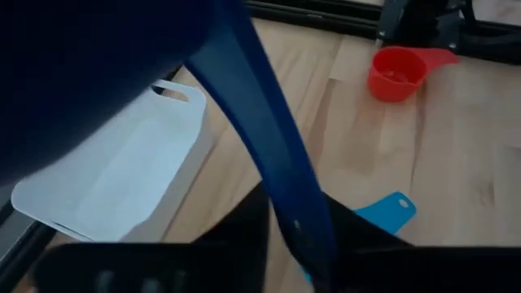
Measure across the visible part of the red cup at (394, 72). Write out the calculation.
Real size ~ 10.0 cm
Opposite edges: (370, 90), (429, 48)
Apparent size = sqrt((429 - 370)**2 + (90 - 48)**2) = 72 px
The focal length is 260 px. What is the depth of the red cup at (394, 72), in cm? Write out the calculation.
Depth = focal length * real size / apparent size = 260 * 10.0 / 72 = 36.1 cm
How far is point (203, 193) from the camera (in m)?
0.332
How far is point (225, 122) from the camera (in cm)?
38.4
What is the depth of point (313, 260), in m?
0.081
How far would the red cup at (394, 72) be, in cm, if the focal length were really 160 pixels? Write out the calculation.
Depth = focal length * real size / apparent size = 160 * 10.0 / 72 = 22.2 cm
